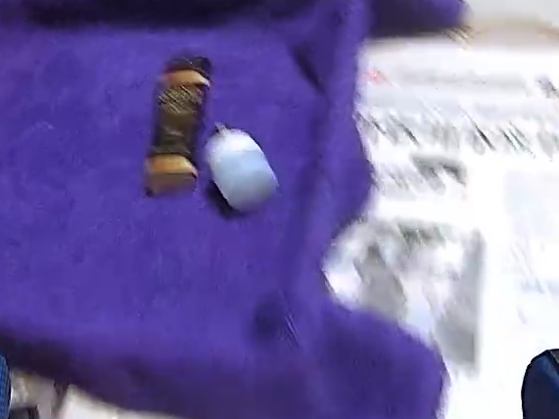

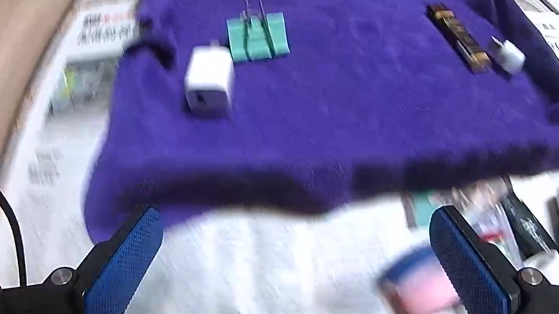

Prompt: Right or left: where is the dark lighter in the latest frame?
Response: Right

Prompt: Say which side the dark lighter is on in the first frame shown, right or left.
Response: Left

